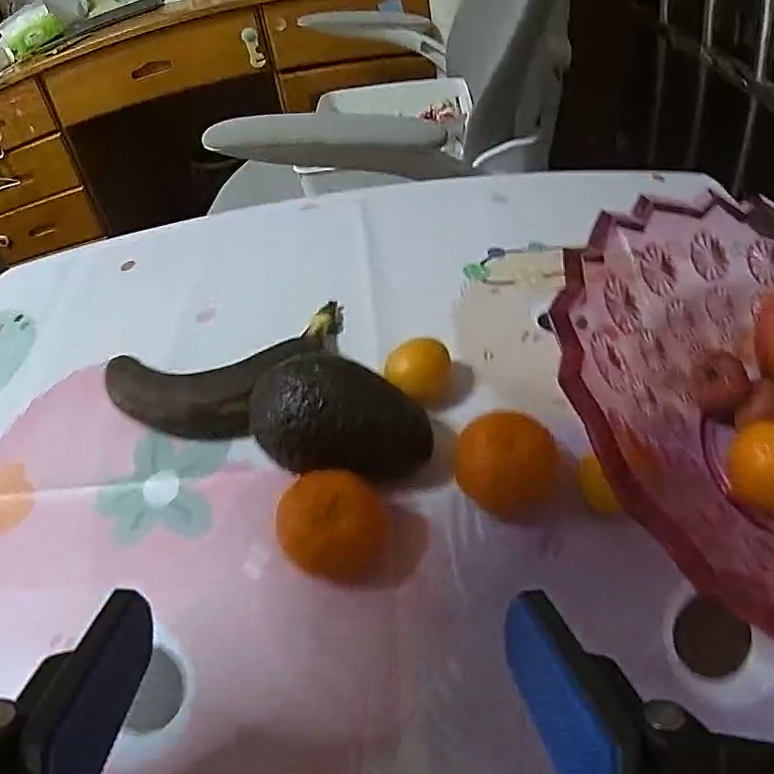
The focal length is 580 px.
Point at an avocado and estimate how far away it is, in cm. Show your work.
Position in the image: (317, 410)
Edge pixels: (248, 407), (430, 422)
Apparent span = √((430 - 248)² + (422 - 407)²) = 183 px
Real span ≈ 8.1 cm
Distance = focal length · real span / apparent span = 580 · 8.1 / 183 = 25.7 cm
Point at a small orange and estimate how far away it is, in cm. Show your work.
Position in the image: (328, 520)
Edge pixels: (276, 525), (388, 525)
Apparent span = 388 - 276 = 112 px
Real span ≈ 4.5 cm
Distance = focal length · real span / apparent span = 580 · 4.5 / 112 = 23.3 cm
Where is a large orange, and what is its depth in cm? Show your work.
Position in the image: (506, 452)
Edge pixels: (497, 516), (517, 412)
Apparent span = √((517 - 497)² + (516 - 412)²) = 106 px
Real span ≈ 4.4 cm
Distance = focal length · real span / apparent span = 580 · 4.4 / 106 = 24.1 cm
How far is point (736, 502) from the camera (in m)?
0.222
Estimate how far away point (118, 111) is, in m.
1.103
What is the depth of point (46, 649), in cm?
24.5
